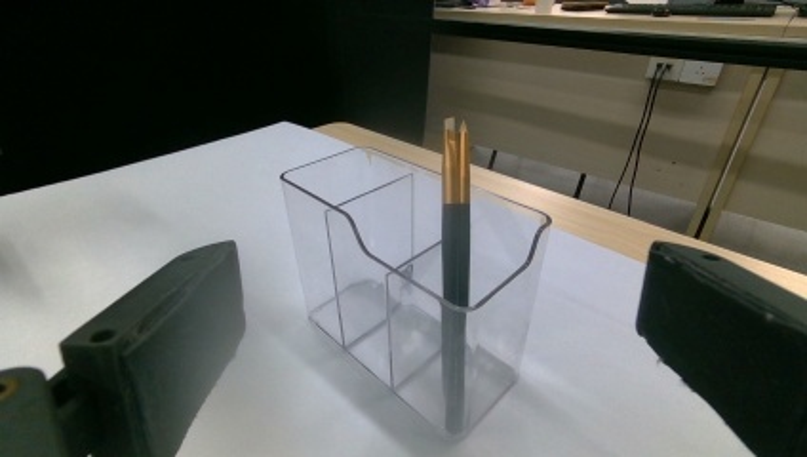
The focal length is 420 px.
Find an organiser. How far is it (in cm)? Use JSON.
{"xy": [362, 197], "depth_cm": 20.5}
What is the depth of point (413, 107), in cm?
138.0
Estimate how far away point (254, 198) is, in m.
0.408
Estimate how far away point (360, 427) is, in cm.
20.1
